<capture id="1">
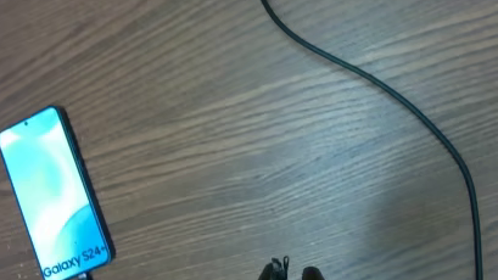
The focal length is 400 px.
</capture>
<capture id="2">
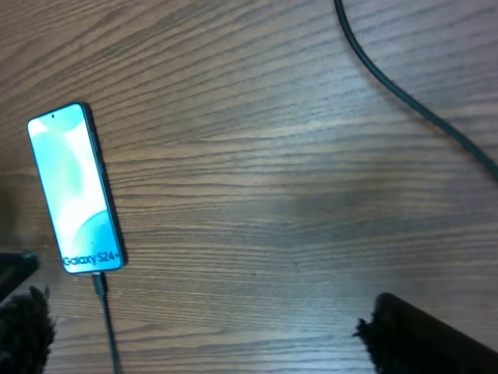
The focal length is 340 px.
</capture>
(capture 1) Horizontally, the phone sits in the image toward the left.
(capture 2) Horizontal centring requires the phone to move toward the right.
